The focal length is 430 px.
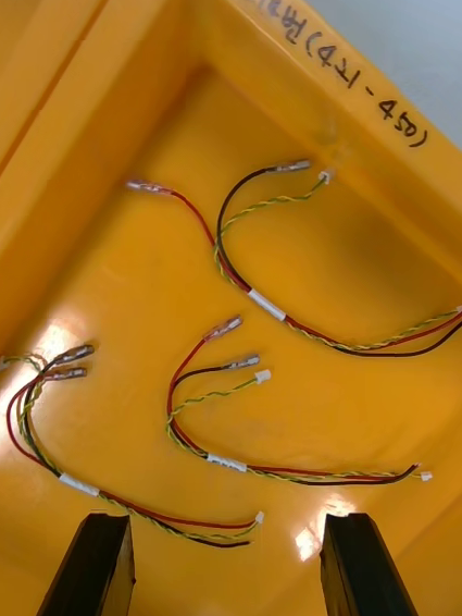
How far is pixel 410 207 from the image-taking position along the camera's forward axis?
18.9 cm

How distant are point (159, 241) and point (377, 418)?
15.6 cm

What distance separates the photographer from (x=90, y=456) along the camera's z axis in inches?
9.70

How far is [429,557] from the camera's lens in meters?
0.249

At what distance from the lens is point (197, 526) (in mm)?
257

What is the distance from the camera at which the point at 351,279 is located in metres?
0.226

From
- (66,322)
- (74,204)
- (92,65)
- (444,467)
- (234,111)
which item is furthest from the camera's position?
(444,467)

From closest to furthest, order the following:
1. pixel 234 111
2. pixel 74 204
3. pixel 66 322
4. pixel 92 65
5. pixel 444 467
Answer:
pixel 92 65, pixel 74 204, pixel 234 111, pixel 66 322, pixel 444 467

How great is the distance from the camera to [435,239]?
0.667 ft

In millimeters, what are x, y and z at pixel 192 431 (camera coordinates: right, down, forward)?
(-22, 71, 244)

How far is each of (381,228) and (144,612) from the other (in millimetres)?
278

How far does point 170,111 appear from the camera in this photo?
8.12 inches

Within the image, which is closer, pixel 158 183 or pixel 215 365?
pixel 158 183

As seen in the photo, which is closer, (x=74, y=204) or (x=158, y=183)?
(x=74, y=204)

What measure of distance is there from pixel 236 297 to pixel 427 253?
101mm

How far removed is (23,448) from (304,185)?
0.703ft

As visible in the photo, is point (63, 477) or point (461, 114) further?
point (63, 477)

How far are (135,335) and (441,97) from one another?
0.195m

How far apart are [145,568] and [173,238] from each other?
0.674 ft

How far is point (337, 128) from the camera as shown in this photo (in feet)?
0.556

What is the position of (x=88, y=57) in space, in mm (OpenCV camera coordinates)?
(-48, -84, 144)

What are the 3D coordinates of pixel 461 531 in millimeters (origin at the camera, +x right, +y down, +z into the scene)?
(134, 129, 243)

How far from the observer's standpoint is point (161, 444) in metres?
0.245
